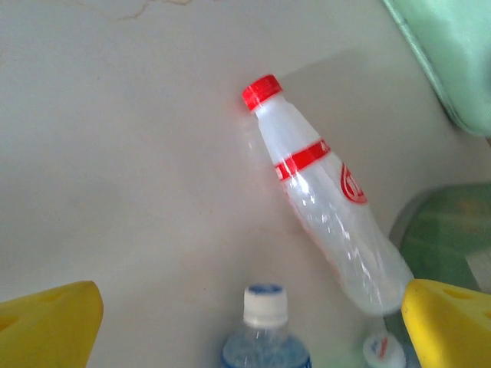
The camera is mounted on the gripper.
In a selfie-style mirrored version of this photo, is the pale green case at (447,32) on the right side?
A. yes B. no
Answer:
B
Moving the pale green case at (447,32) the least distance sideways to touch a side border, which border, left or right, would it touch?
A. right B. left
Answer:
A
